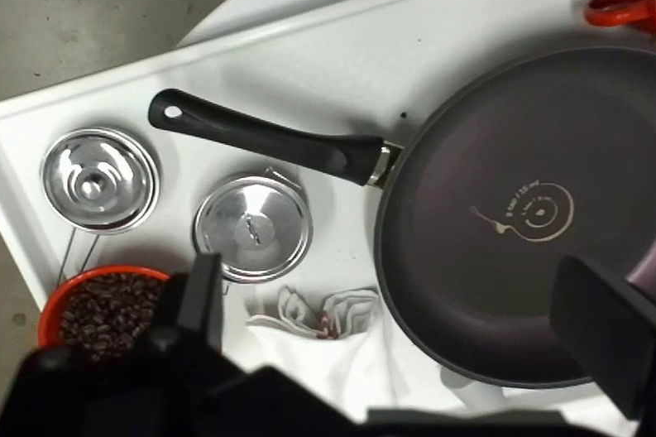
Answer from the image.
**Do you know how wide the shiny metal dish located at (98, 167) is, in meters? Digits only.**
0.096

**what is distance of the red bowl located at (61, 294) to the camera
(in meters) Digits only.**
0.525

